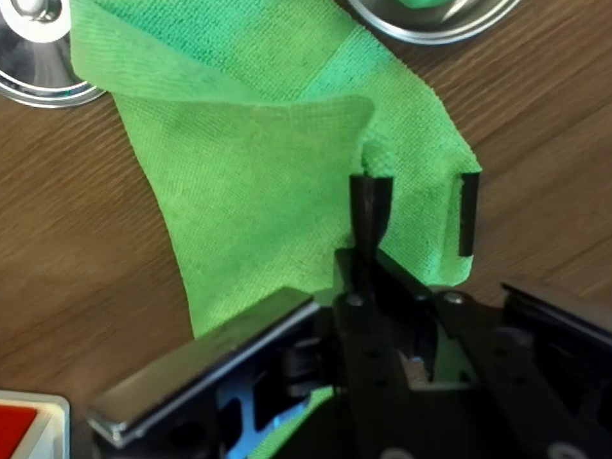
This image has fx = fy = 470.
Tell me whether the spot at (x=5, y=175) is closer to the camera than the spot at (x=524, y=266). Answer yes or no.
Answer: Yes.
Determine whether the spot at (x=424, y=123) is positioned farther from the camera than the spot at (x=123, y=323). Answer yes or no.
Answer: No.
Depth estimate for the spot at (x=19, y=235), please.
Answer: About 27.0 cm.
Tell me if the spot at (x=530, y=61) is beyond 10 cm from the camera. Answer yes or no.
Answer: Yes.
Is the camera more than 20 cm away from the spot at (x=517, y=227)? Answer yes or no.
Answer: Yes.
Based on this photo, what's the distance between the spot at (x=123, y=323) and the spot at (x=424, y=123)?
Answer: About 21.6 cm.
